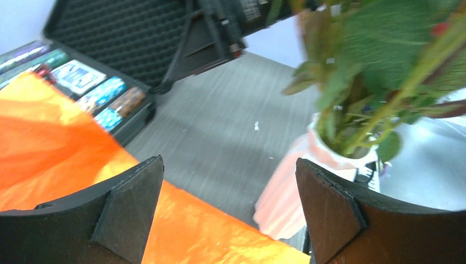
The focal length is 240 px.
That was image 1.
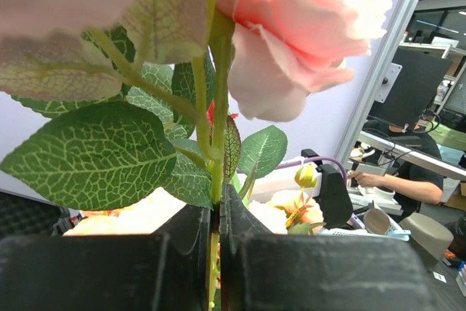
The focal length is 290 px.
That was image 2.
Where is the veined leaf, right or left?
Left
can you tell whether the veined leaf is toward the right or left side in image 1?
Right
